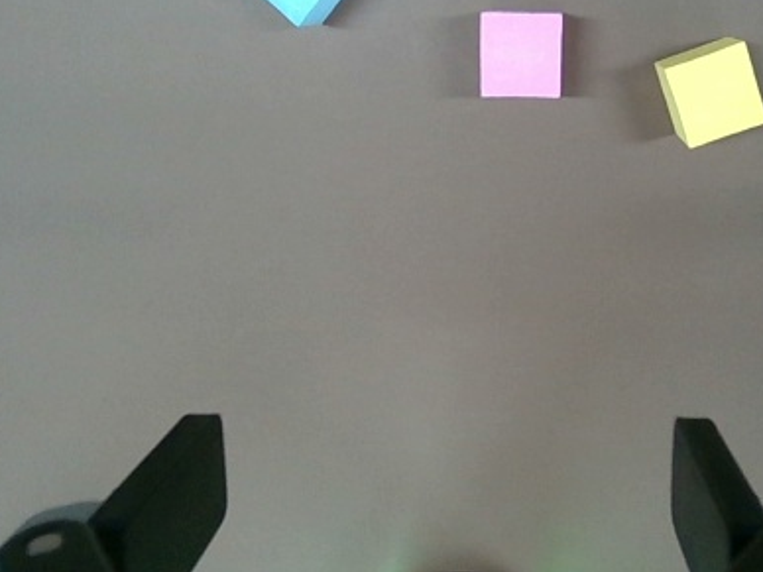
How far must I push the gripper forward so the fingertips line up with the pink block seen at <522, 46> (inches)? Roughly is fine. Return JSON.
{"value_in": 16}

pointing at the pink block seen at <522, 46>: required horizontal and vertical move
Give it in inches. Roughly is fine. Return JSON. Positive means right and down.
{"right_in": 1, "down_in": -5}

